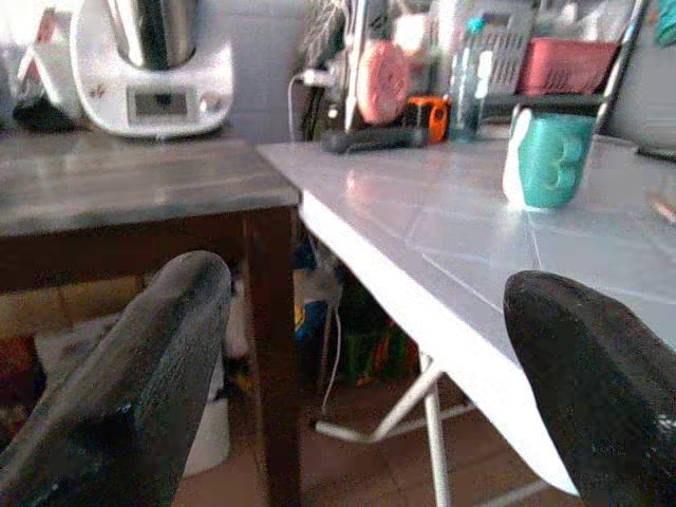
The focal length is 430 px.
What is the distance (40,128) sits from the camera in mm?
852

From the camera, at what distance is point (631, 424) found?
62mm

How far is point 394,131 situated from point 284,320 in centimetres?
37.9

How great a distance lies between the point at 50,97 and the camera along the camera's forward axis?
2.873ft

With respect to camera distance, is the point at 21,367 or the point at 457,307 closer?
the point at 457,307

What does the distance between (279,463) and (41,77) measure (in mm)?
884

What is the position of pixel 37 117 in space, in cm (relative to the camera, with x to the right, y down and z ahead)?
(-60.9, -27.1, 84.9)

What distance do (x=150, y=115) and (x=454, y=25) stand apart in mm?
600

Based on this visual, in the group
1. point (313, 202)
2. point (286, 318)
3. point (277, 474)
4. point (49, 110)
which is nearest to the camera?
point (313, 202)

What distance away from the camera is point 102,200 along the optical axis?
466 mm

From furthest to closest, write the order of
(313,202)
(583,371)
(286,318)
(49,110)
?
(49,110) → (286,318) → (313,202) → (583,371)

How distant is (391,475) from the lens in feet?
3.102

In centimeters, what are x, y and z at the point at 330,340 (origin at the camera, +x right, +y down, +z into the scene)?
(-2.9, 20.8, 102.2)

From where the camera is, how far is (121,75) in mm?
774

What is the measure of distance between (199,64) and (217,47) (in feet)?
0.180

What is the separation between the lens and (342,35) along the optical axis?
0.923 metres

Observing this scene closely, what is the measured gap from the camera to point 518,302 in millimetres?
96

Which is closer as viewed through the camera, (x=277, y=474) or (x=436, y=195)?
(x=436, y=195)

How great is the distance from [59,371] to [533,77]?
1210mm

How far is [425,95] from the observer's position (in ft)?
2.967

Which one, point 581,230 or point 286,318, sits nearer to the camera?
point 581,230

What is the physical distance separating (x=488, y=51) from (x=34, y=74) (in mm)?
898

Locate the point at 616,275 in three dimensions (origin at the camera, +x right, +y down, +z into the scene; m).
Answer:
(0.205, 0.016, 0.320)
